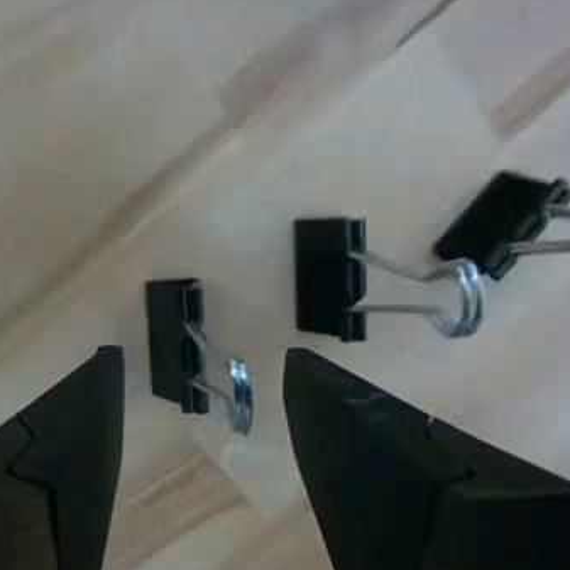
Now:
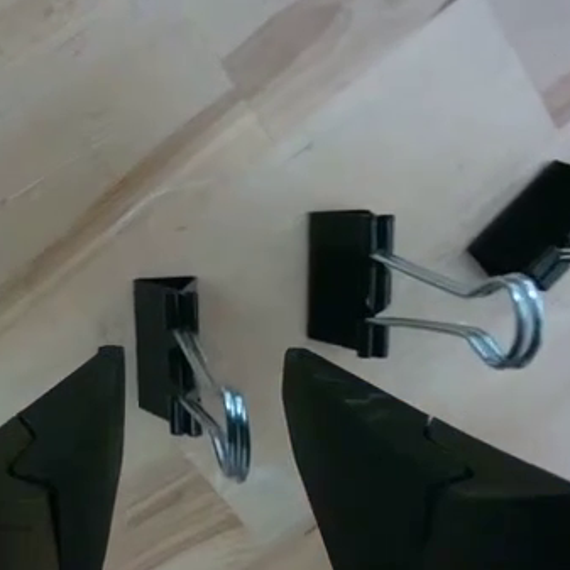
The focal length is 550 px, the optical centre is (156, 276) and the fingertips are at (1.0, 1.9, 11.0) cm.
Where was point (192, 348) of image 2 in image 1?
[199, 334]
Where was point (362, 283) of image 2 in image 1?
[342, 278]
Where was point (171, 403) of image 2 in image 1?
[181, 388]
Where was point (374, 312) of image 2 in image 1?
[353, 302]
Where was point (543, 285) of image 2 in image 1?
[496, 274]
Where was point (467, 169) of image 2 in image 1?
[429, 181]
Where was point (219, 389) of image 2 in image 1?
[225, 360]
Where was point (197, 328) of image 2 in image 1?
[202, 320]
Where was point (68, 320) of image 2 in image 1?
[90, 318]
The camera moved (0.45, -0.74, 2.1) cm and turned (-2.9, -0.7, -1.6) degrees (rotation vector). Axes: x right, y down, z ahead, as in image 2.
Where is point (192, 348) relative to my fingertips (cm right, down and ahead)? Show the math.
Match in image 1: (199, 334)
Lens distortion: small
With the camera's turn undone = (199, 334) rotated by (2.9, 0.7, 1.6) degrees = (204, 307)
Disparity in y = 307 - 348 = -41 px
Pixels from centre = 307 - 276 = 31 px
Depth = (focal length × move down - pixels from centre × move ahead) / disparity = (550 × (-0.74) - 31 × 2.1) / (-41) = (-407 - 65.1) / (-41) = -472.1 / (-41) = 11.5 cm
Right of the camera = (x - centre x) × depth / focal length = (192 - 156) × 11.5 / 550 = 0.8 cm
Down from the camera = (y - centre y) × depth / focal length = (348 - 276) × 11.5 / 550 = 1.5 cm
Offset = (right, down, depth) - fingertips = (0.8, 1.5, 11.5) - (1.0, 1.9, 11.0) = (-0.2, -0.4, 0.5) cm
Would the fingertips close on that exact spot? maybe
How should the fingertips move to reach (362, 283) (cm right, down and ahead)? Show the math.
Match in image 1: (342, 278)
Lens distortion: small
With the camera's turn undone = (342, 278) rotated by (2.9, 0.7, 1.6) degrees = (350, 255)
Disparity in y = 255 - 283 = -28 px
Pixels from centre = 255 - 276 = -21 px
Depth = (focal length × move down - pixels from centre × move ahead) / disparity = (550 × (-0.74) - (-21) × 2.1) / (-28) = (-407 - (-44.1)) / (-28) = -362.9 / (-28) = 13.0 cm
Right of the camera = (x - centre x) × depth / focal length = (362 - 156) × 13.0 / 550 = 4.9 cm
Down from the camera = (y - centre y) × depth / focal length = (283 - 276) × 13.0 / 550 = 0.2 cm
Offset = (right, down, depth) - fingertips = (4.9, 0.2, 13.0) - (1.0, 1.9, 11.0) = (3.9, -1.7, 2.0) cm
Would the fingertips close on that exact spot? no
